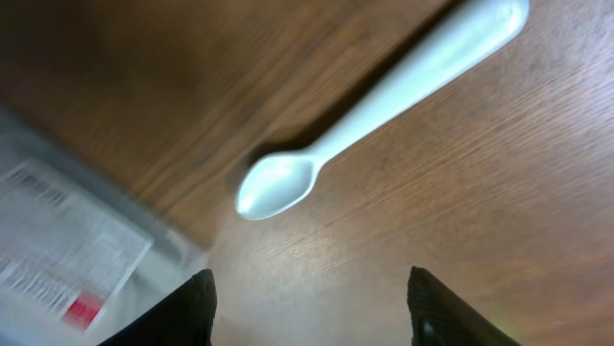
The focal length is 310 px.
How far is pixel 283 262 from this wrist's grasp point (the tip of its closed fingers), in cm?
13.7

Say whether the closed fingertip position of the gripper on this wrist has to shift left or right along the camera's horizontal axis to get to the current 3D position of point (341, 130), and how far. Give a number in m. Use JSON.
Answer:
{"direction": "right", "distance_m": 0.018}

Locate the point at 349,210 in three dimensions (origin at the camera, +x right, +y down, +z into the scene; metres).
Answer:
(0.027, 0.023, 0.188)

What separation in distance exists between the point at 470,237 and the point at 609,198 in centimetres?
6.7

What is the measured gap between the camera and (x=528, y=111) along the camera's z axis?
0.138 metres

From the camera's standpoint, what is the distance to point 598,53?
0.399 ft

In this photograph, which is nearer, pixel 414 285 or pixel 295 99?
pixel 414 285

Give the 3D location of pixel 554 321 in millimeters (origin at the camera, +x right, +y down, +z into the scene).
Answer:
(176, 105, 217)

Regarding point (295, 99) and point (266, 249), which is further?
point (266, 249)

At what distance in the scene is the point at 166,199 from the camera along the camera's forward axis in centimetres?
20.8

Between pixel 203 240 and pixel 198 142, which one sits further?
pixel 203 240

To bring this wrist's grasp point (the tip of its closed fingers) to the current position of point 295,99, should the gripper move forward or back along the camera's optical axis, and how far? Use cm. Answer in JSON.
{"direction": "forward", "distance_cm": 5.8}

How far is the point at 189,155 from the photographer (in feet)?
0.601

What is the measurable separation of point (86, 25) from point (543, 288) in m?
0.302

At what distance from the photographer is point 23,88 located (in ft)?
0.573

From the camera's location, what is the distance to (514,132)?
0.145m

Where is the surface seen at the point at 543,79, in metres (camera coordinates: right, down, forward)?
(0.101, -0.039, 0.130)

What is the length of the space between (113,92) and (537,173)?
0.736 ft

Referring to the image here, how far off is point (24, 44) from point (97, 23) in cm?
4.8

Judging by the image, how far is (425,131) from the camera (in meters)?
0.151

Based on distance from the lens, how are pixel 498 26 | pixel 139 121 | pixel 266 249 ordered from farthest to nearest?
pixel 266 249 → pixel 139 121 → pixel 498 26

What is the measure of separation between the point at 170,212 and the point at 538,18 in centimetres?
22.4

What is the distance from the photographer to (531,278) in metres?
0.197

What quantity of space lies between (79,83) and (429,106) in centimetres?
18.2

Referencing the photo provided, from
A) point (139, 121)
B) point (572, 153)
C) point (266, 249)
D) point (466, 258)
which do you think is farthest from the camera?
point (266, 249)

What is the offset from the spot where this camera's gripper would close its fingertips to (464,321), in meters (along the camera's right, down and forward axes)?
(0.033, -0.005, -0.032)

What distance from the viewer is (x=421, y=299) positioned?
8.0 centimetres
